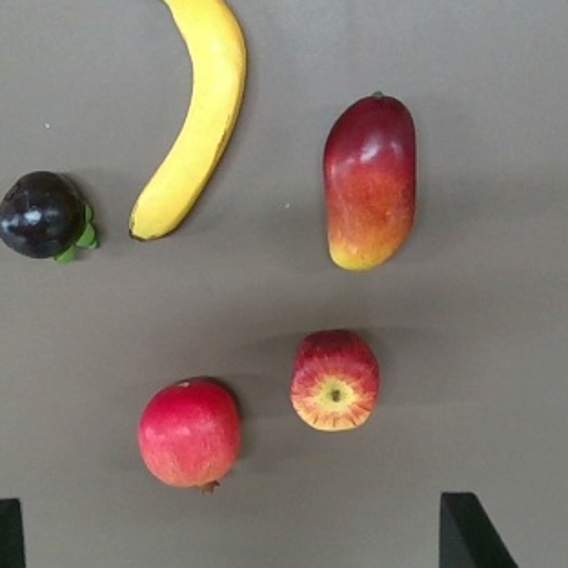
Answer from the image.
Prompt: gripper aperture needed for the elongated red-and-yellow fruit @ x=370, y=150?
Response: 0.060 metres

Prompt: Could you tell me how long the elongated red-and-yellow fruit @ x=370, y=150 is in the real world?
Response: 0.115 metres

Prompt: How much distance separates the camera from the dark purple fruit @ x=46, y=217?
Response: 0.489 metres

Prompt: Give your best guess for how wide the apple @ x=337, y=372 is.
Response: 0.060 metres

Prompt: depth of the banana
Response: 0.468 metres

